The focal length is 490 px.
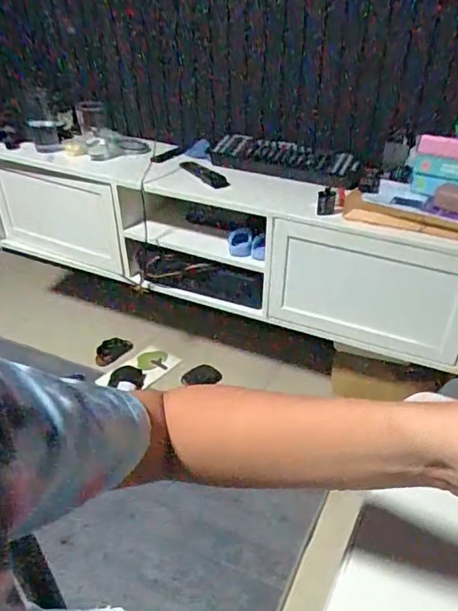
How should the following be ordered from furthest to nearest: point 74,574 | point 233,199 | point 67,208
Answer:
point 67,208, point 233,199, point 74,574

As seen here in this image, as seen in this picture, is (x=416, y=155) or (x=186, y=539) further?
(x=416, y=155)

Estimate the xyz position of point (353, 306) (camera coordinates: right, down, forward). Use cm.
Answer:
(33.8, 0.5, 130.6)

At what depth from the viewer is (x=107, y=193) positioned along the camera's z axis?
151.7 cm

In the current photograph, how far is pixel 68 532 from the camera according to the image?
3.810ft

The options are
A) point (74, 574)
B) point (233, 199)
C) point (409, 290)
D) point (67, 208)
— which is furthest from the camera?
point (67, 208)

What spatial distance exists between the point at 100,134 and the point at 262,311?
74.6cm

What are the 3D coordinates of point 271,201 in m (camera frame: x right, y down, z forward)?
(0.118, -0.274, 1.358)

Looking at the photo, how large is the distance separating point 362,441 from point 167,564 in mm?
1035

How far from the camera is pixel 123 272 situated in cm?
165.5

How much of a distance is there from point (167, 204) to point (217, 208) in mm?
160

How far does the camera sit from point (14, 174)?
1.611 m

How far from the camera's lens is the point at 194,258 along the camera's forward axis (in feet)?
4.923

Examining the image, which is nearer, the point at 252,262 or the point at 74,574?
the point at 74,574

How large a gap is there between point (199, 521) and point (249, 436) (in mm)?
987

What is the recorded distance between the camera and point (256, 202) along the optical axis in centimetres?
135.9

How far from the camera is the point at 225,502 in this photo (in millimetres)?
1238

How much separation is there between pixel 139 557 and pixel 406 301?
922mm

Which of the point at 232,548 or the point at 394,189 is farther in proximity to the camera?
the point at 394,189

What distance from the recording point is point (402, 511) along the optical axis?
1.396 feet

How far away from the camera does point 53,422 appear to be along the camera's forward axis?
0.277 m

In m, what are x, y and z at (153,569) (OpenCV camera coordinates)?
(-0.179, 0.628, 1.112)

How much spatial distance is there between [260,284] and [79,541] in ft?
2.686
